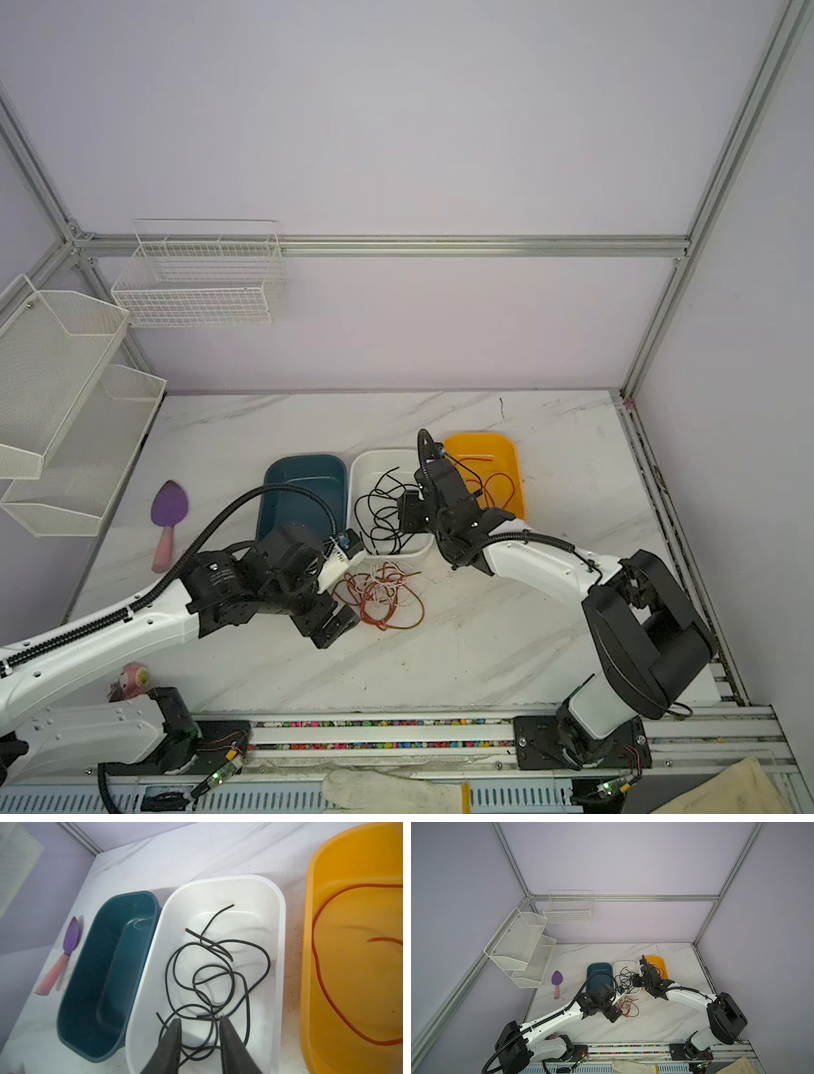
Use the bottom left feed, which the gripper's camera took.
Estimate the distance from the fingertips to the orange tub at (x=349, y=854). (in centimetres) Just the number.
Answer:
23.2
